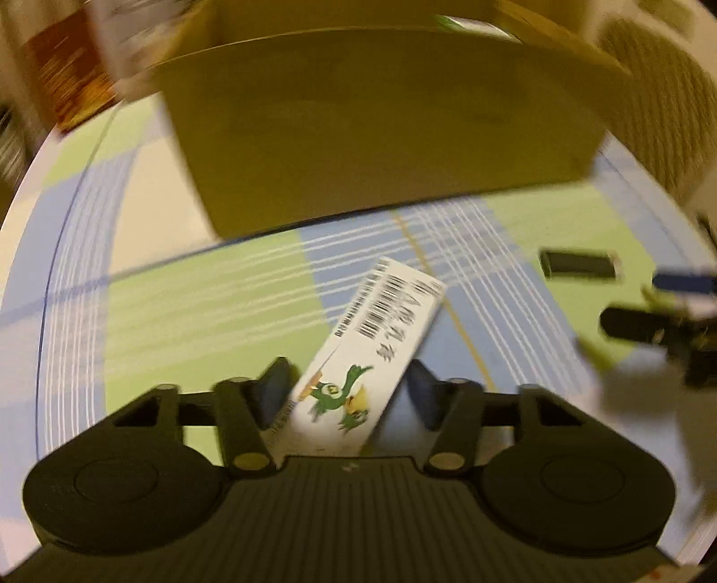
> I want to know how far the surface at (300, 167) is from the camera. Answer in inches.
approx. 7.0 inches
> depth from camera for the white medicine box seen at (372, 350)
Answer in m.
approx. 0.145 meters
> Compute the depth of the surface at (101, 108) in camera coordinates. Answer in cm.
approx. 32.8 centimeters
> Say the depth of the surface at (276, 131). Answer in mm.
approx. 154 millimeters
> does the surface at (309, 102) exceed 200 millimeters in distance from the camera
nope
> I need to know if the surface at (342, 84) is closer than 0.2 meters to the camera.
yep
